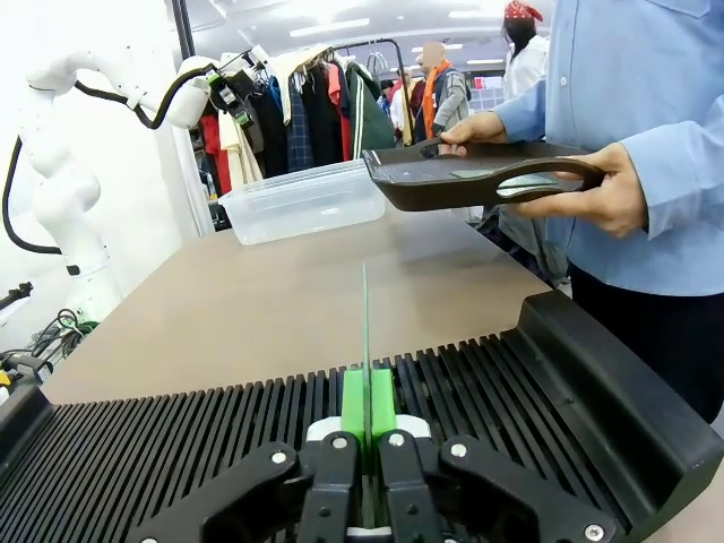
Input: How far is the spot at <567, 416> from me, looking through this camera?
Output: I'd estimate 197 millimetres.
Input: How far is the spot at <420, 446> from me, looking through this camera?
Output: Maybe 110 millimetres.
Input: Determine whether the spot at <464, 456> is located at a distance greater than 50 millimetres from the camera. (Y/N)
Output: Y
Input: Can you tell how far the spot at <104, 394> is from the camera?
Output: Looks like 339 millimetres.
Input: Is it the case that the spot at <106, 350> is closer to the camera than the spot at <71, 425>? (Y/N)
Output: N
